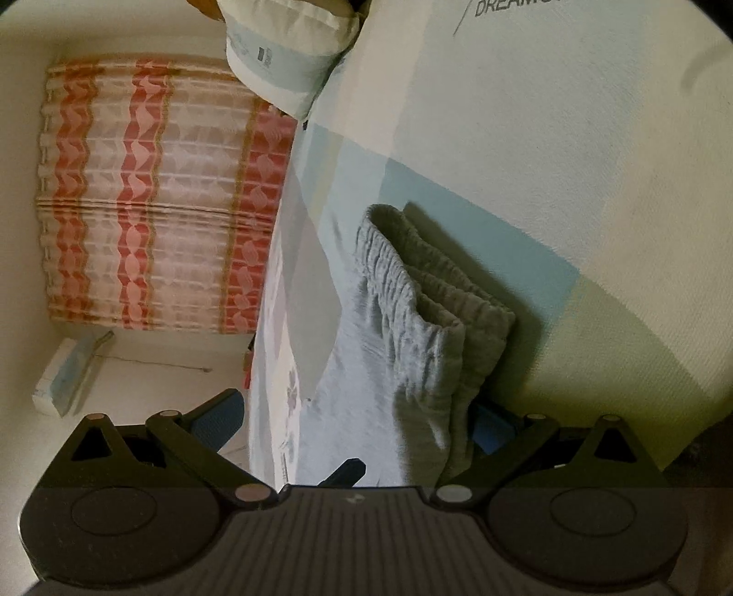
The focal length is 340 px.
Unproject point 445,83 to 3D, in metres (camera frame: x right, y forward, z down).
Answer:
(0.064, 0.202, -0.170)

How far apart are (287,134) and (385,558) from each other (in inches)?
98.83

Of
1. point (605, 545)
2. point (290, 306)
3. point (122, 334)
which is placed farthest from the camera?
point (122, 334)

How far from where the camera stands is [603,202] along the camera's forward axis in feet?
0.32

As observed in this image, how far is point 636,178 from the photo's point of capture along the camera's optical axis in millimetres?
81

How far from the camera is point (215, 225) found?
236.3 cm

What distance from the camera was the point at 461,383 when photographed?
12.8 cm

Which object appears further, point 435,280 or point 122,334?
point 122,334

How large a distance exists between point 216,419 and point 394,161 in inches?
10.18

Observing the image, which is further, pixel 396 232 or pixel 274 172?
pixel 274 172

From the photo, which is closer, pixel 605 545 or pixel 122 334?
pixel 605 545

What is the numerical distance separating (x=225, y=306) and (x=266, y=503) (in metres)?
2.91

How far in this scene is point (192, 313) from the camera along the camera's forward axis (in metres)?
2.71

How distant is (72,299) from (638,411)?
3496 mm

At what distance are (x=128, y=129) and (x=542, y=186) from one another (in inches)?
106.78

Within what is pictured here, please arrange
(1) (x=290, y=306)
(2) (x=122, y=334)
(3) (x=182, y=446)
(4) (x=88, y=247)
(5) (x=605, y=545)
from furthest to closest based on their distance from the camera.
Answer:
(2) (x=122, y=334) → (4) (x=88, y=247) → (1) (x=290, y=306) → (3) (x=182, y=446) → (5) (x=605, y=545)

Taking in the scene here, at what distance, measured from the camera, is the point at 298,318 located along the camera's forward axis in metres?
0.63

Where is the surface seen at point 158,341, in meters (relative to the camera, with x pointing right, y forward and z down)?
(-1.854, 2.820, 0.220)

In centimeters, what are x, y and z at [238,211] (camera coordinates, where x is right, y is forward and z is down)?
(-87.6, 235.0, -78.4)

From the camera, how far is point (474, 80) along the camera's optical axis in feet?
0.55

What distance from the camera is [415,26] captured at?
10.00 inches

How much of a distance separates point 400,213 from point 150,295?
9.561 feet

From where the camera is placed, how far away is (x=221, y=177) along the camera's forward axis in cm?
218.7
